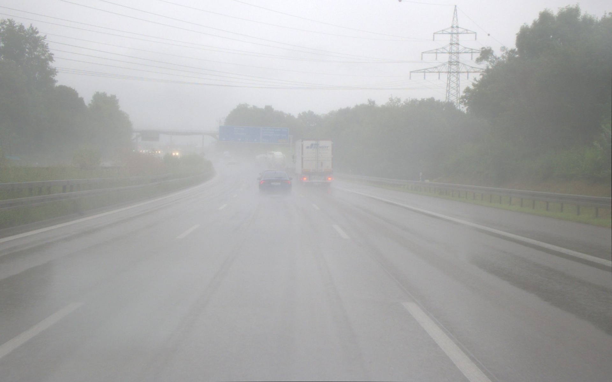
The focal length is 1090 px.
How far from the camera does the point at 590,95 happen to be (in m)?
57.5

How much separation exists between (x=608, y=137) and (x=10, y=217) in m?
28.8

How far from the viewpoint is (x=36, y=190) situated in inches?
1211

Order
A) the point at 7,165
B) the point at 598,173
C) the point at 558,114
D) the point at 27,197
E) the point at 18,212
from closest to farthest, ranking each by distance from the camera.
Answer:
the point at 18,212
the point at 27,197
the point at 7,165
the point at 598,173
the point at 558,114

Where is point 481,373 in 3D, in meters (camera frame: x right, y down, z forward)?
(1.33, 1.38, 8.14)

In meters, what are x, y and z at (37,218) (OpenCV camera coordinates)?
(-7.33, 0.86, 29.98)

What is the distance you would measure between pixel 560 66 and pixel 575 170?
6.80 meters

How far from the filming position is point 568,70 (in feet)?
186

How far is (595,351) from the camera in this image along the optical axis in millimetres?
9074

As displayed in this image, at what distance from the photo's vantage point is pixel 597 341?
32.1 feet

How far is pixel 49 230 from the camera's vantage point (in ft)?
86.8

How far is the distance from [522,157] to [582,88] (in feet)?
27.8

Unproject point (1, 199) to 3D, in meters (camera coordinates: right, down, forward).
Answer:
(-7.52, 0.31, 27.13)

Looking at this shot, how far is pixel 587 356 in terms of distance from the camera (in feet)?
29.4

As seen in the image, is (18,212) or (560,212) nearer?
(18,212)

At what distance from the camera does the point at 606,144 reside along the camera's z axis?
44.8 m

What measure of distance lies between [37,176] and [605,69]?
3220cm

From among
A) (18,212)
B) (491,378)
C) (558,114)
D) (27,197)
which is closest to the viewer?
(491,378)

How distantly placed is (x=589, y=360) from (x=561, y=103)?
58046mm

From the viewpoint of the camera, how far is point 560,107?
213 ft

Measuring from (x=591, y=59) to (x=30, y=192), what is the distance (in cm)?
3488

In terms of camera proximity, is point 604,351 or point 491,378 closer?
point 491,378

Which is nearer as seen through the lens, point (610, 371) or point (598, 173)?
point (610, 371)
